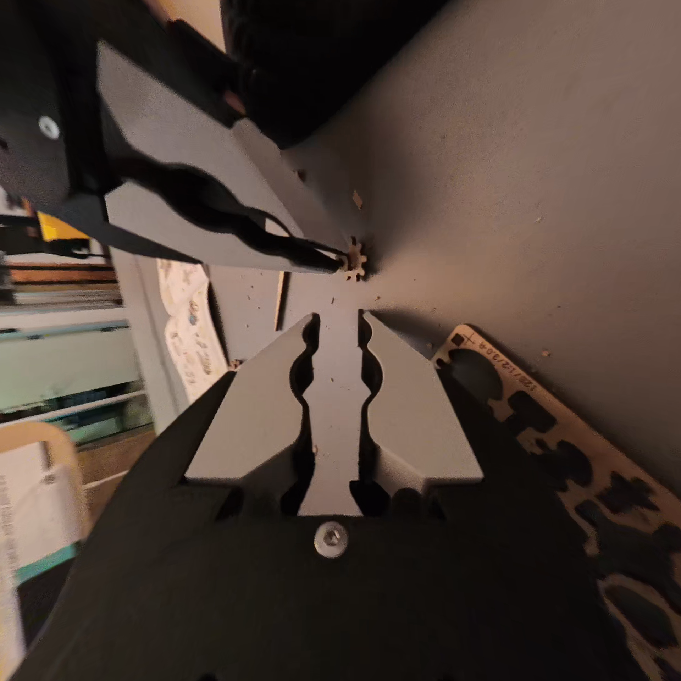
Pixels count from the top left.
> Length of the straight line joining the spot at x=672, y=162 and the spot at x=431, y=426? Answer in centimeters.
About 9.4 centimeters.
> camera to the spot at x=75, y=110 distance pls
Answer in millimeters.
It's about 100 millimeters away.
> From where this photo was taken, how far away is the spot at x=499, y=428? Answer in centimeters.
The camera is 7.5 centimeters from the spot at x=499, y=428.
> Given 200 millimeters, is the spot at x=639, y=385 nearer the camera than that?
yes
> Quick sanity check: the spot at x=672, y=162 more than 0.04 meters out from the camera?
yes
